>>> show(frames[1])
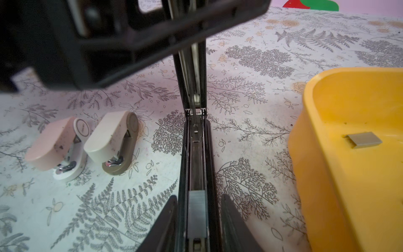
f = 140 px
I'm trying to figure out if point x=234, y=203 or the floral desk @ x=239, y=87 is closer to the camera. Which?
point x=234, y=203
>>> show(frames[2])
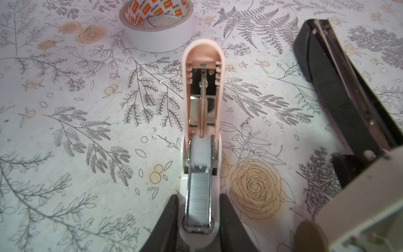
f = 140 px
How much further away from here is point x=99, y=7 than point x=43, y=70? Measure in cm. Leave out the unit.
6.3
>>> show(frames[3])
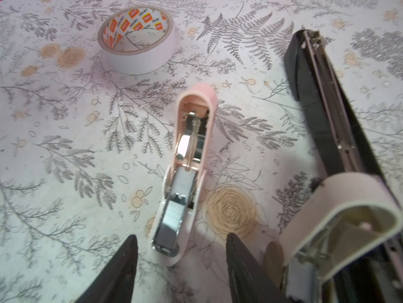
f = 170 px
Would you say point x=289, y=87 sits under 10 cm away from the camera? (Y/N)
N.
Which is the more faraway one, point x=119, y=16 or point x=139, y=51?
point x=119, y=16
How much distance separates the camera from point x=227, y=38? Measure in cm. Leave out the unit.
21.6
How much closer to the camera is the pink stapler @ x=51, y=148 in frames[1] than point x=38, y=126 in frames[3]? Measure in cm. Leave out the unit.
3.5
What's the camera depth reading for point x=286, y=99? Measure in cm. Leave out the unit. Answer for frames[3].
17.9
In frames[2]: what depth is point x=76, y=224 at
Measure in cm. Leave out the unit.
9.5
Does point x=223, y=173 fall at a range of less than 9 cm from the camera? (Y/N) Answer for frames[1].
N.
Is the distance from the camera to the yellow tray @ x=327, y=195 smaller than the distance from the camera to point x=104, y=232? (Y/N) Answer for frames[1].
Y.
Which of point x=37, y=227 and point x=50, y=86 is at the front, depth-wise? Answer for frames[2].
point x=37, y=227
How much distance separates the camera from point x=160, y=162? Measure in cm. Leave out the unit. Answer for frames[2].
11.3
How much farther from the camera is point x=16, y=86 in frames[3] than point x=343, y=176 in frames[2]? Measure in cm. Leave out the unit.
8.1
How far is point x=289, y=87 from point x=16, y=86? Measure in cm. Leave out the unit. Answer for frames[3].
32.1
